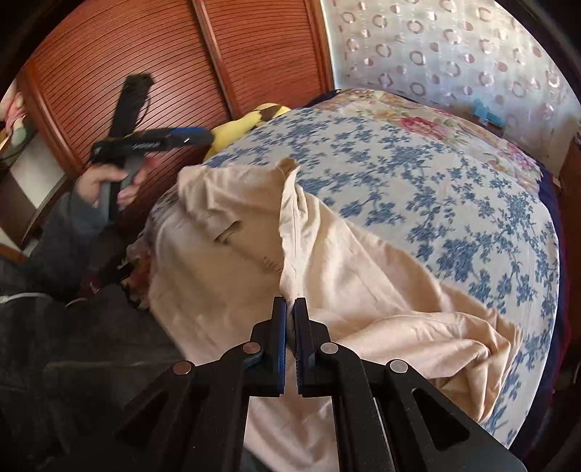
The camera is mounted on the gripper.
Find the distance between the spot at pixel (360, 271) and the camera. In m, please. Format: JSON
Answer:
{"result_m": 0.187}
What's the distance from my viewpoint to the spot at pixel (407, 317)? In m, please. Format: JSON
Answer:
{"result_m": 0.146}
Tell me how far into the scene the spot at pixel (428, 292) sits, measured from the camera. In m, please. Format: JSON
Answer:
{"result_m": 0.167}
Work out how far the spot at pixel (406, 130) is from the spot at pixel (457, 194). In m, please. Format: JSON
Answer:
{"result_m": 0.183}
